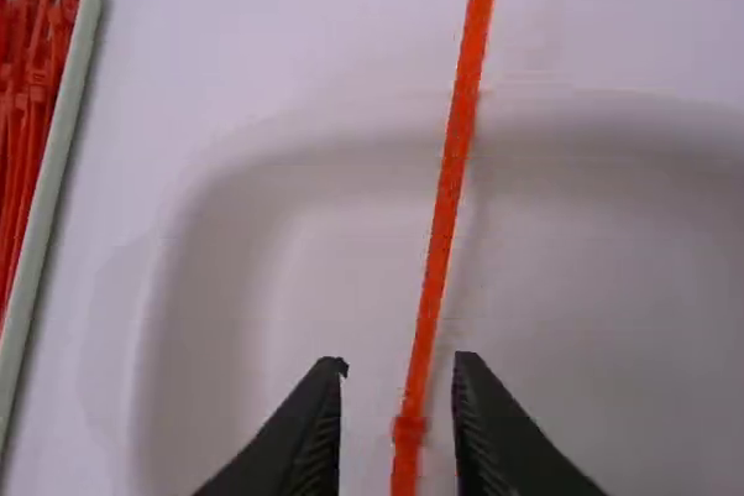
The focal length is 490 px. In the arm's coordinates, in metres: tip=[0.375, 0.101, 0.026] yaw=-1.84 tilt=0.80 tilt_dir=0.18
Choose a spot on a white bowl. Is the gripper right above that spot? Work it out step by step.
White bowl: pixel (223, 272)
Spot straight below the gripper: (482, 363)
Error right in the picture ≈ -0.089 m
Error up in the picture ≈ 0.030 m
Picture right, in the arm's axes = (cos(yaw), sin(yaw)) = (cos(-1.84), sin(-1.84)) = (-0.266, -0.964)
Picture up, in the arm's axes = (-sin(yaw), cos(yaw)) = (0.964, -0.266)
Move = error right × picture right + error up × picture up = -0.089 × (-0.266, -0.964) + 0.030 × (0.964, -0.266) = (0.053, 0.078) m
New position = tip + move = (0.375, 0.101) + (0.053, 0.078) = (0.428, 0.179) m
Length of the move = √(0.053² + 0.078²) = 0.094 m
Lined up (within 0.02 m)? 0.094 ≥ 0.02, so no
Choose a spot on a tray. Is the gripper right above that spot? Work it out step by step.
Tray: pixel (54, 150)
Spot straight below the gripper: (482, 363)
Error right in the picture ≈ -0.217 m
Error up in the picture ≈ 0.101 m
Picture right, in the arm's axes = (cos(yaw), sin(yaw)) = (cos(-1.84), sin(-1.84)) = (-0.266, -0.964)
Picture up, in the arm's axes = (-sin(yaw), cos(yaw)) = (0.964, -0.266)
Move = error right × picture right + error up × picture up = -0.217 × (-0.266, -0.964) + 0.101 × (0.964, -0.266) = (0.155, 0.182) m
New position = tip + move = (0.375, 0.101) + (0.155, 0.182) = (0.530, 0.283) m
Length of the move = √(0.155² + 0.182²) = 0.239 m
Lined up (within 0.02 m)? 0.239 ≥ 0.02, so no
